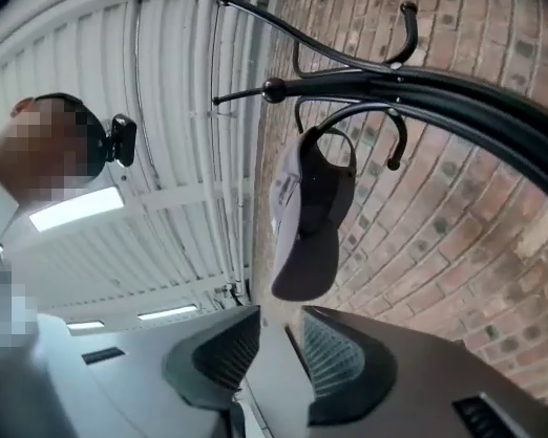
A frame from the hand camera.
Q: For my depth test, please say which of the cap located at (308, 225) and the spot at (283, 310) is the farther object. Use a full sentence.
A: Comparing how far the cap located at (308, 225) and the spot at (283, 310) are from the camera, the farther is the spot at (283, 310).
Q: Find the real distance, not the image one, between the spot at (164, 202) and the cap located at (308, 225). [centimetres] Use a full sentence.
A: Measured point to point, the spot at (164, 202) and the cap located at (308, 225) are 169.3 centimeters apart.
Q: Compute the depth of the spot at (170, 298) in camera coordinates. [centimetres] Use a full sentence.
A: In this image, the depth of the spot at (170, 298) is roughly 243.8 centimeters.
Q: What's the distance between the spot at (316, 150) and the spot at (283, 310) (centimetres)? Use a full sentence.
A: The vector from the spot at (316, 150) to the spot at (283, 310) has a length of 159.5 centimeters.
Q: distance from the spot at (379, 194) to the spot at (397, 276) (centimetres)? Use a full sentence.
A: Taking depth into account, the spot at (379, 194) and the spot at (397, 276) are 25.9 centimeters apart.
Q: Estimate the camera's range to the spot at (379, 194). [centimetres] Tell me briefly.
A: The spot at (379, 194) is at a depth of 42.5 centimeters.
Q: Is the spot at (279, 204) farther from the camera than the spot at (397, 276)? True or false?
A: False.
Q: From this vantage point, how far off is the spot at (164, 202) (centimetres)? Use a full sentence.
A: The camera is separated from the spot at (164, 202) by 145.0 centimeters.
